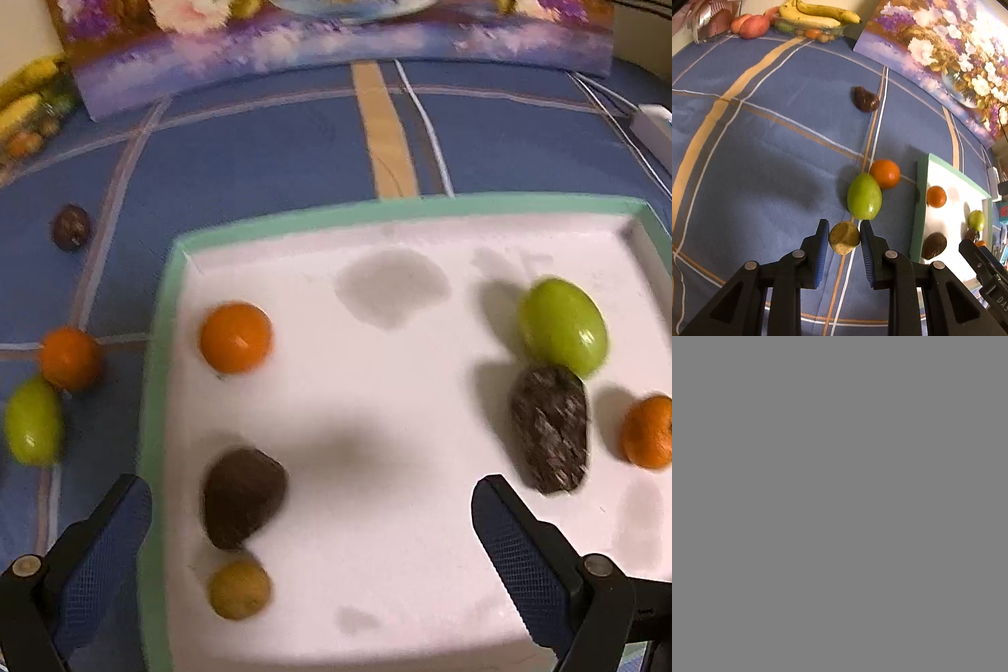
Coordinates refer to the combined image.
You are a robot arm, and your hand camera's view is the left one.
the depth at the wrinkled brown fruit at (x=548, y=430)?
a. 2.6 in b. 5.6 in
b

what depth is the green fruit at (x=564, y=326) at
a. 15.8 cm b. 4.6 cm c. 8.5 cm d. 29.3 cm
a

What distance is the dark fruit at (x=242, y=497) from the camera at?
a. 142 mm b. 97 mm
a

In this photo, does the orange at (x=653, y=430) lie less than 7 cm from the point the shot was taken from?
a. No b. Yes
a

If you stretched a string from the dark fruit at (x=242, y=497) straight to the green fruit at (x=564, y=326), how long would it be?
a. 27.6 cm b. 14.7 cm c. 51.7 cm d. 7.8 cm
b

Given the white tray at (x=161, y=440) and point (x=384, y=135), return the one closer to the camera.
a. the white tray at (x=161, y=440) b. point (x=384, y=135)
a

